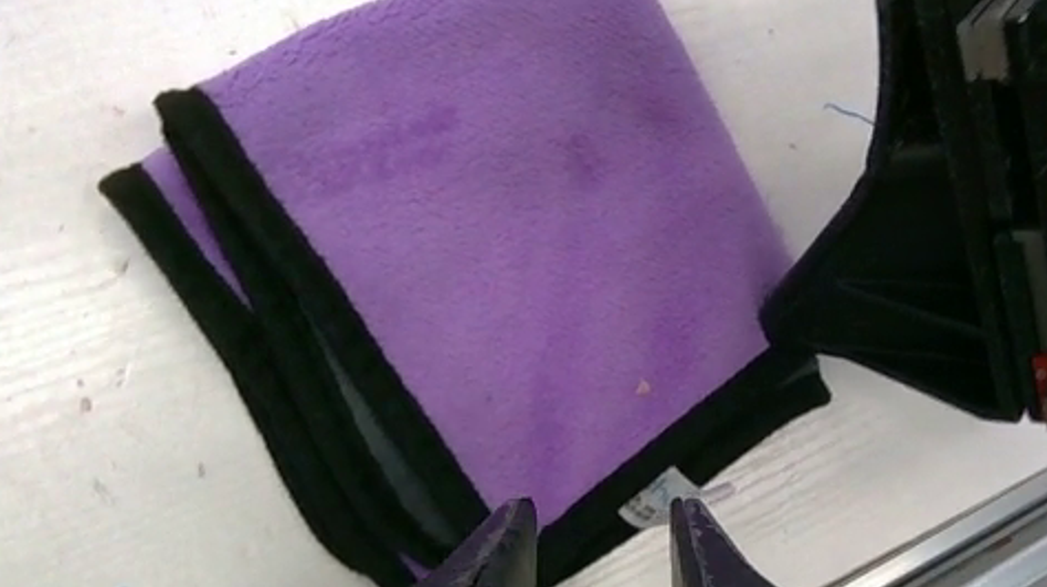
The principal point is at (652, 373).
**Question:** Estimate where the small white label is relative to the camera in 3D, returning x, y, z in cm with axes x right, y down, z forward.
**Answer:** -0.2, 3.9, 24.2

